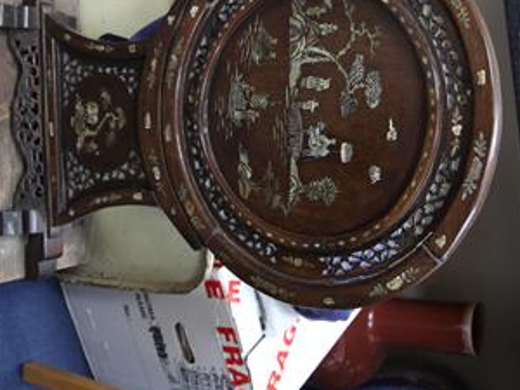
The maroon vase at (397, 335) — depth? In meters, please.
Its depth is about 1.513 m.
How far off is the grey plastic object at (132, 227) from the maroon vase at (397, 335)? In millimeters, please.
Somewhere around 555 mm.
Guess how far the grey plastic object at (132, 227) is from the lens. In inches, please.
It's about 46.6 in away.
